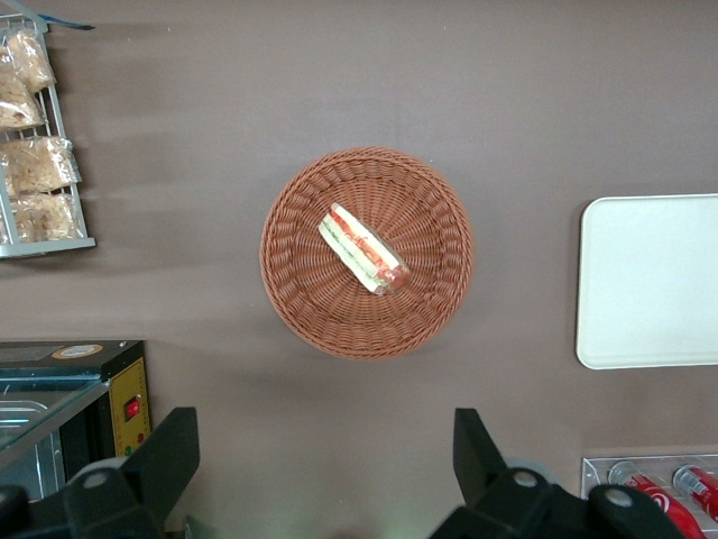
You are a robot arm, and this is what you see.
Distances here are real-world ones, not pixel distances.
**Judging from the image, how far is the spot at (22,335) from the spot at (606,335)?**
Approximately 33.8 inches.

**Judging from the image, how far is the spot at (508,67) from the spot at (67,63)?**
Approximately 23.1 inches.

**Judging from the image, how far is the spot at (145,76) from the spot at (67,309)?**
Approximately 13.7 inches.

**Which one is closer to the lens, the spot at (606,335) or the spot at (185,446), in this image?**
The spot at (185,446) is closer to the camera.

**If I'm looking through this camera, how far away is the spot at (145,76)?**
That's 22.8 inches.

